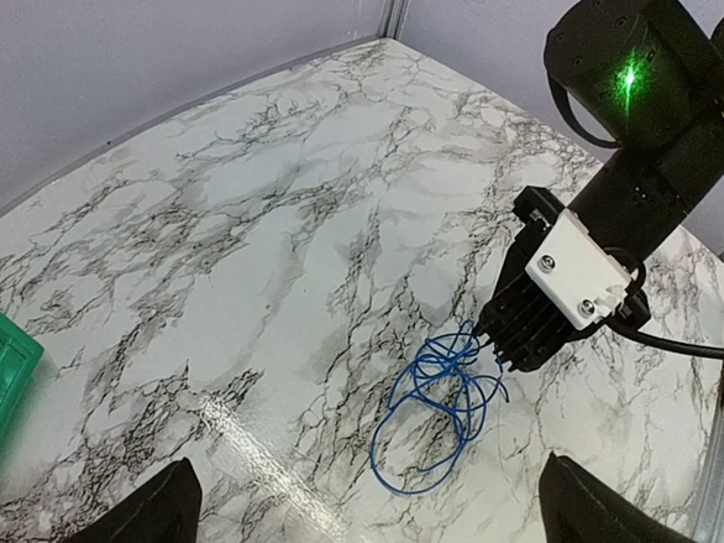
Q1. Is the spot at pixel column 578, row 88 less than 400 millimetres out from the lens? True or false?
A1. true

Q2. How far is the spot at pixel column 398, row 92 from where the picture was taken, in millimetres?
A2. around 554 millimetres

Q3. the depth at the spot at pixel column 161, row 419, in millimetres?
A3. around 258 millimetres

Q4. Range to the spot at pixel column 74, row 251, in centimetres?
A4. around 32.1 centimetres

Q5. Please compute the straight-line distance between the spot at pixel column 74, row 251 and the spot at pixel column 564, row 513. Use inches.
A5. around 15.8 inches

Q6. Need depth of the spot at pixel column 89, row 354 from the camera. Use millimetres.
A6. around 273 millimetres

